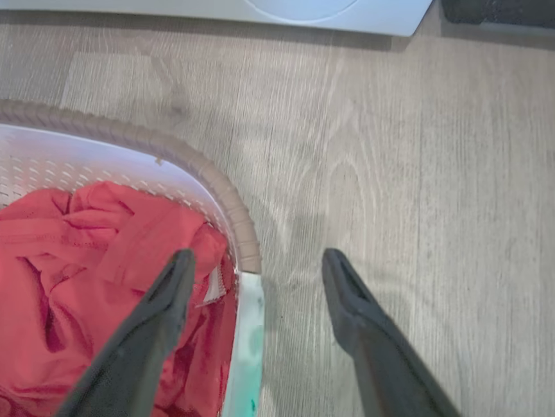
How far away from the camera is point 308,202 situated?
0.301m

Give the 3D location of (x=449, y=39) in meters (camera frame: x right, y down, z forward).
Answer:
(0.179, -0.176, 0.336)

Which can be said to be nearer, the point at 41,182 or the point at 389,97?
the point at 41,182

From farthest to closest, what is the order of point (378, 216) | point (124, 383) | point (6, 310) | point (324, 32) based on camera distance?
1. point (324, 32)
2. point (378, 216)
3. point (6, 310)
4. point (124, 383)

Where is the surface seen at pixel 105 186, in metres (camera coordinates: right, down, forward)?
(-0.116, -0.015, 0.204)

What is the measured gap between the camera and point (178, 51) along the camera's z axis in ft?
1.062

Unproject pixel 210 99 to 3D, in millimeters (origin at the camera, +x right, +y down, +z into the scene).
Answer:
(-69, -111, 316)

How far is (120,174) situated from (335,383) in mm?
239

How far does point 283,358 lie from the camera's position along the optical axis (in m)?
0.275

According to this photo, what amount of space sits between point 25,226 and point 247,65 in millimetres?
246

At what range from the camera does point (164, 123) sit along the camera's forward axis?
1.016 ft

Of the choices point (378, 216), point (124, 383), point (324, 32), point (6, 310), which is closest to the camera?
point (124, 383)

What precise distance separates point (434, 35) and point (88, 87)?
1.202ft

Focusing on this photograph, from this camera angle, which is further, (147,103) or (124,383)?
(147,103)

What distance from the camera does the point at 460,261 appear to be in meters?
0.296

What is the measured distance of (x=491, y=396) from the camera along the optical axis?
0.902ft

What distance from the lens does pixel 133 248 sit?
0.626ft

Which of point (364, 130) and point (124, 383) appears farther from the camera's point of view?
point (364, 130)

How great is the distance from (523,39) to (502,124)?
0.341ft

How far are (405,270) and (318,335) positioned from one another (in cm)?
9.6

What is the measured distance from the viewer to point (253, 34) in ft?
1.072

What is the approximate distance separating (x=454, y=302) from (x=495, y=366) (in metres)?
0.061

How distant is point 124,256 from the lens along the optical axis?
19.2cm
